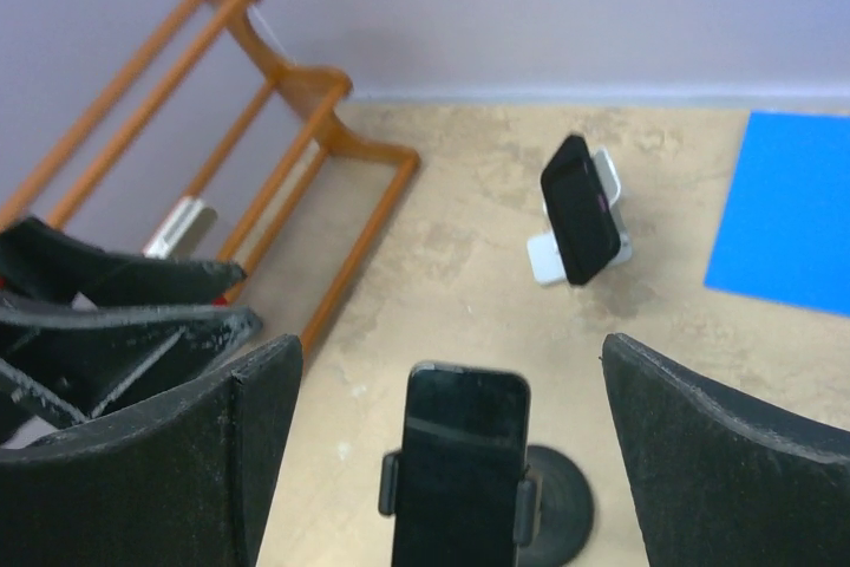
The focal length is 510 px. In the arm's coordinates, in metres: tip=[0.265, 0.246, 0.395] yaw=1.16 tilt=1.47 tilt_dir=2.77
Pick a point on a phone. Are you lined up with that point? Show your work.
Phone: at (463, 454)
Where the gripper would land if it went straight down: (607, 527)
Error right in the picture ≈ -0.047 m
Error up in the picture ≈ 0.008 m
Picture right, in the arm's axes = (cos(yaw), sin(yaw)) = (cos(1.16), sin(1.16)) = (0.399, 0.917)
Picture up, in the arm's axes = (-sin(yaw), cos(yaw)) = (-0.917, 0.399)
Move = error right × picture right + error up × picture up = -0.047 × (0.399, 0.917) + 0.008 × (-0.917, 0.399) = (-0.026, -0.040) m
Target = tip + move = (0.265, 0.246) + (-0.026, -0.040) = (0.239, 0.206) m
Distance to move = √((-0.026)² + (-0.040)²) = 0.048 m
Lined up (within 0.02 m)? 0.048 ≥ 0.02, so no
